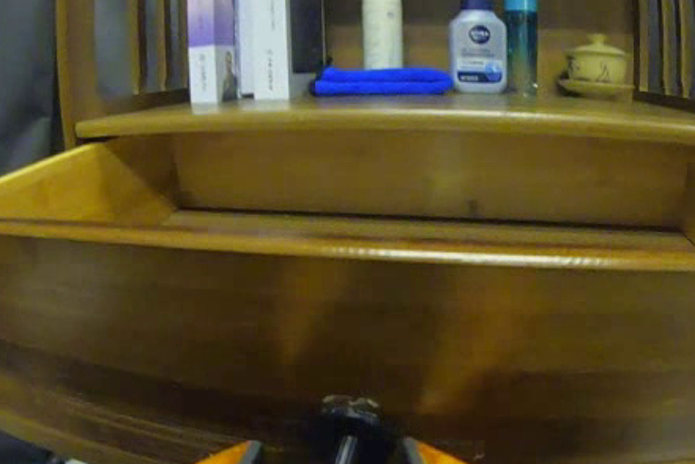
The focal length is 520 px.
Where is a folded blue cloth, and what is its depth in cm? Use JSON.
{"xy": [383, 81], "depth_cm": 48.5}
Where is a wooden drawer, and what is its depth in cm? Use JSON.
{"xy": [427, 338], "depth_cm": 13.5}
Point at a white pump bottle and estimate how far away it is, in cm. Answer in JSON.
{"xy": [383, 13], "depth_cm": 50.9}
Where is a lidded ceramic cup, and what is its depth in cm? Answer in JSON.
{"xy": [598, 63], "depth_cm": 48.9}
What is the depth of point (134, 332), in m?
0.158
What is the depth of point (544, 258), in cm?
12.0
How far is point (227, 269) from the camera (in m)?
0.137
